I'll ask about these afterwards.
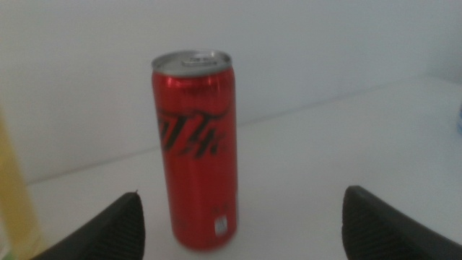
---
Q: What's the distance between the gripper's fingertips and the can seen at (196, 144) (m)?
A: 0.098
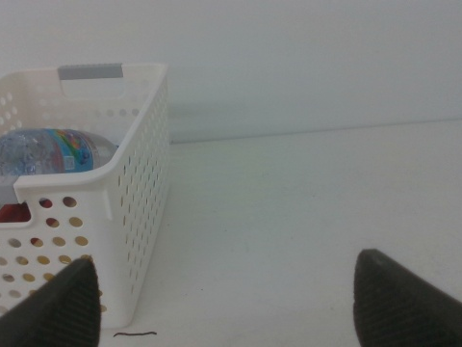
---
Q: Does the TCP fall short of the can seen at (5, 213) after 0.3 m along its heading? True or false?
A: false
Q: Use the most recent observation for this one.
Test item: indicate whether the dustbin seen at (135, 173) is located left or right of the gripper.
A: left
